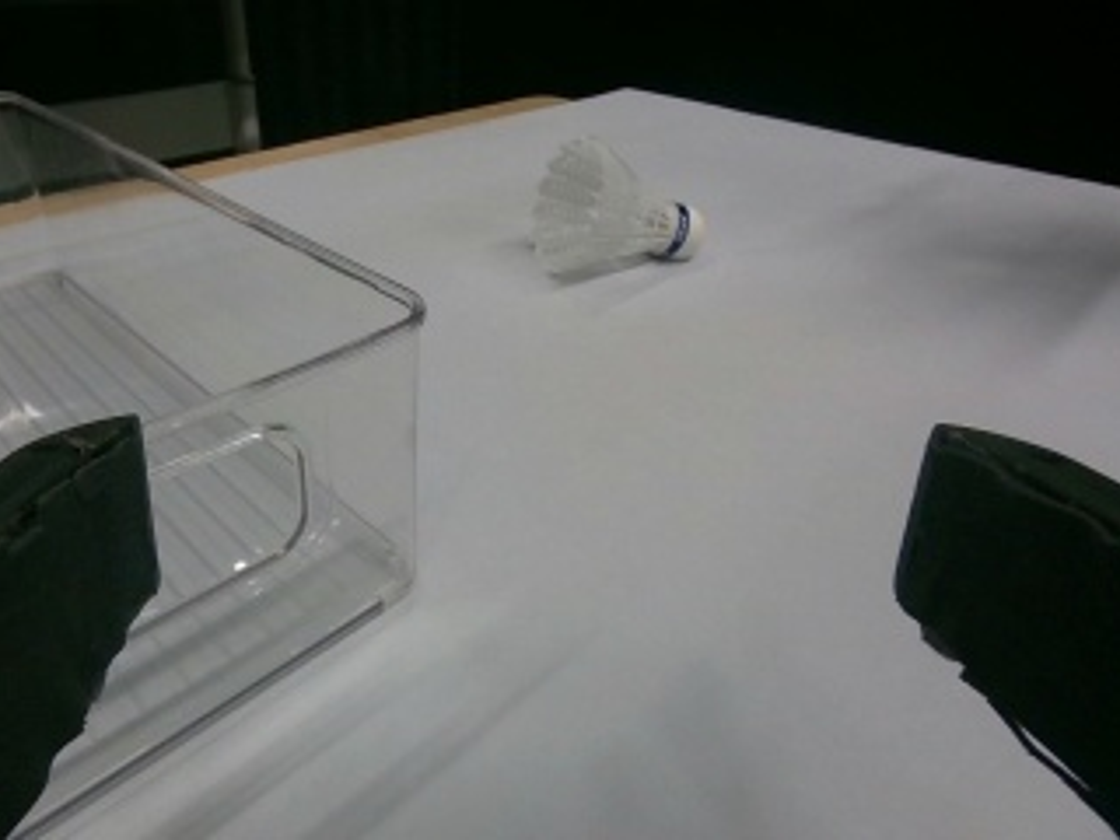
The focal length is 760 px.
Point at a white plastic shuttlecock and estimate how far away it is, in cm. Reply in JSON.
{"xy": [600, 225], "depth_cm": 34.0}
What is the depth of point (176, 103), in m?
1.75
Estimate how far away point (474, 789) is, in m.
0.15
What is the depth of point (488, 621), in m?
0.19
